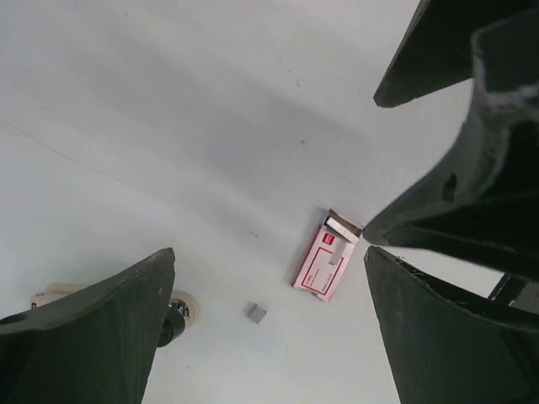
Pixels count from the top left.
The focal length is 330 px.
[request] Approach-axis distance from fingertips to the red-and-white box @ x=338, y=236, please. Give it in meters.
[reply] Roughly 0.101 meters.
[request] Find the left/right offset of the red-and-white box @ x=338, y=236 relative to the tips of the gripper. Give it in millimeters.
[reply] Estimate: 67 millimeters right.
